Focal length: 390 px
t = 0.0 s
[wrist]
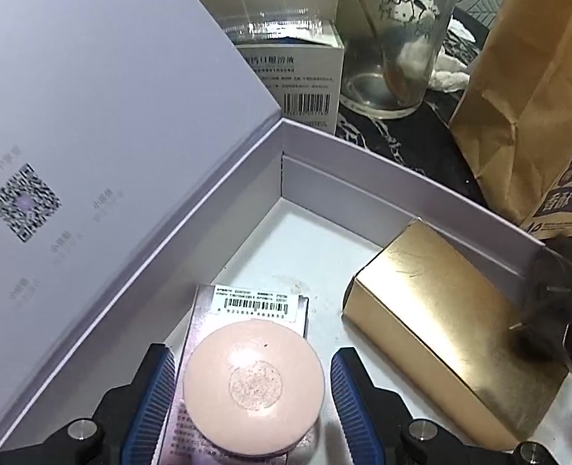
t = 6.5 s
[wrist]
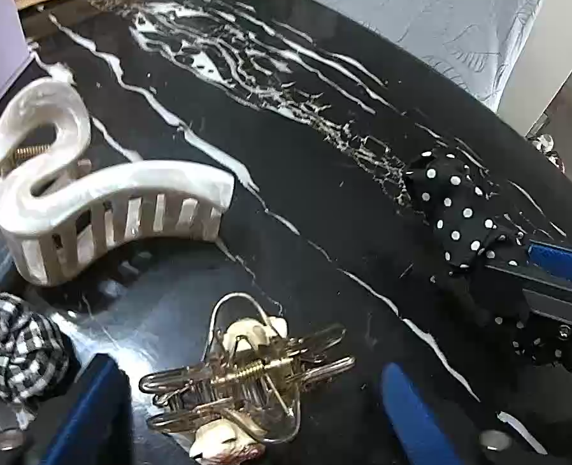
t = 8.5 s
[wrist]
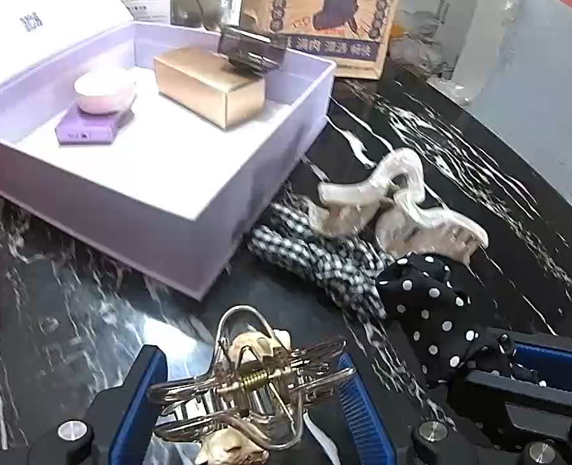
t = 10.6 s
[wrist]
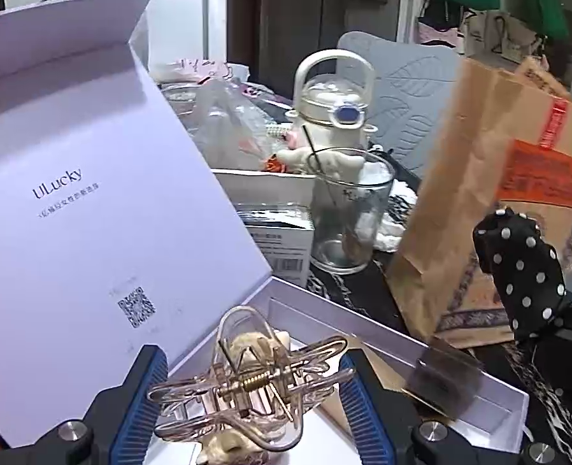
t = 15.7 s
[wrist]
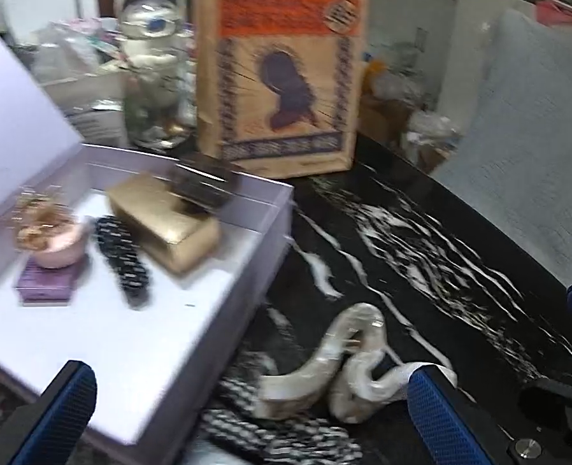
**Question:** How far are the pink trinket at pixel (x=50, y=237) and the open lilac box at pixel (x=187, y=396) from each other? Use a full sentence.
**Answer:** The vector from the pink trinket at pixel (x=50, y=237) to the open lilac box at pixel (x=187, y=396) has a length of 6.7 in.

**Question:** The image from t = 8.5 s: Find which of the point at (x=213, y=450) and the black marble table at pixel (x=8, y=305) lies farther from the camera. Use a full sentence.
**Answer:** Ranking the point at (x=213, y=450) and the black marble table at pixel (x=8, y=305) by depth, the farther comes out as the black marble table at pixel (x=8, y=305).

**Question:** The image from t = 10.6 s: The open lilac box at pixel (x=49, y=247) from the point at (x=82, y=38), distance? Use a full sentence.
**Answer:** Measured in 3D, the distance from the open lilac box at pixel (x=49, y=247) to the point at (x=82, y=38) is 5.9 in.

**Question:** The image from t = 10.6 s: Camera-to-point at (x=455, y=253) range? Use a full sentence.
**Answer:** The point at (x=455, y=253) has a depth from the camera of 10.6 in.

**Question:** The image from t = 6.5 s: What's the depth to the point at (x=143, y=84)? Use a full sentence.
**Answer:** The z-distance from the camera to the point at (x=143, y=84) is 7.4 in.

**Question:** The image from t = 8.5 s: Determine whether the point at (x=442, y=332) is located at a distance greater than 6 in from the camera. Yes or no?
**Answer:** No

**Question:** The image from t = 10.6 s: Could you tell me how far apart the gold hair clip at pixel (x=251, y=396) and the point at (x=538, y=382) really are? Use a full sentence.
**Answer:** Between the gold hair clip at pixel (x=251, y=396) and the point at (x=538, y=382), the distance is 13.4 in.

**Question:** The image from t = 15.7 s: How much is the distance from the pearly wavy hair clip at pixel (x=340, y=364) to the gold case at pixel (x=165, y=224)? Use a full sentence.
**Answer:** The pearly wavy hair clip at pixel (x=340, y=364) and the gold case at pixel (x=165, y=224) are 6.5 in apart.

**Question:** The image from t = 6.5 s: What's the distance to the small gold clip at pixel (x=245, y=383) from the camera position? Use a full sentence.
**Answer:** In camera coordinates, the small gold clip at pixel (x=245, y=383) has a depth of 3.7 in.

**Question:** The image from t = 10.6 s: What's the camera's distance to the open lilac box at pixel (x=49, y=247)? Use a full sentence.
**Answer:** The distance between the lens and the open lilac box at pixel (x=49, y=247) is 7.5 in.

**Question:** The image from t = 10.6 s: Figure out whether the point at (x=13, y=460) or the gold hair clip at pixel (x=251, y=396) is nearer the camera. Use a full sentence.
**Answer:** Comparing the gold hair clip at pixel (x=251, y=396) and the point at (x=13, y=460), the smaller distance from the camera belongs to the point at (x=13, y=460).

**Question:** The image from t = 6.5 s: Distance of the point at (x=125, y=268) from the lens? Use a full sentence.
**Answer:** The camera's distance to the point at (x=125, y=268) comes out to 5.2 in.

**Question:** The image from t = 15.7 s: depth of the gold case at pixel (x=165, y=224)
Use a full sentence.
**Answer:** The gold case at pixel (x=165, y=224) has a depth from the camera of 11.3 in.

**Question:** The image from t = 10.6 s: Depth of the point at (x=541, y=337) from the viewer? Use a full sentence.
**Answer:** Relative to the camera, the point at (x=541, y=337) sits at a depth of 3.9 in.

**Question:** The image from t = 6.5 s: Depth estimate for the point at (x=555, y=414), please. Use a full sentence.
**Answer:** The range from the camera to the point at (x=555, y=414) is 5.1 in.

